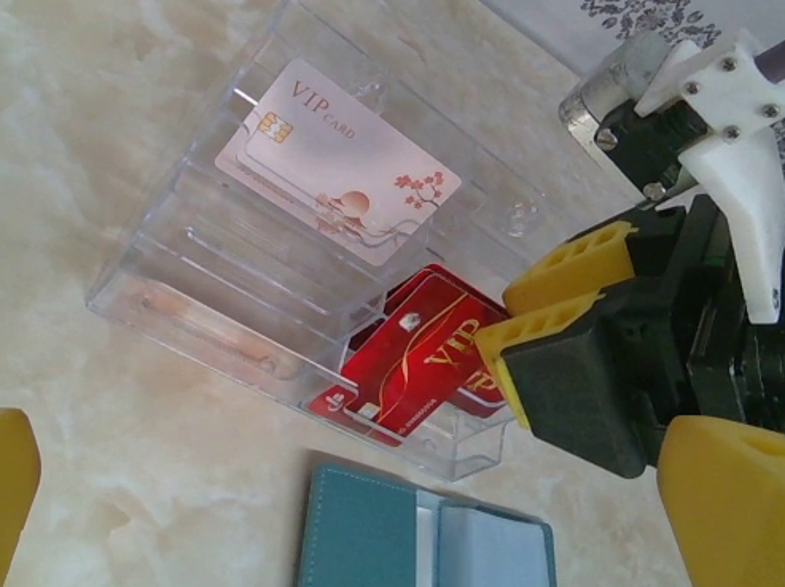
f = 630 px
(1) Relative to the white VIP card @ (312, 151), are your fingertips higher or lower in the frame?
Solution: Lower.
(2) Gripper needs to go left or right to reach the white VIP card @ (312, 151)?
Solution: Left.
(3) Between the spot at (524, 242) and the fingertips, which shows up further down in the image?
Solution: The fingertips.
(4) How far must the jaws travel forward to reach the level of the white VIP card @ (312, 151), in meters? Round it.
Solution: 0.16 meters.
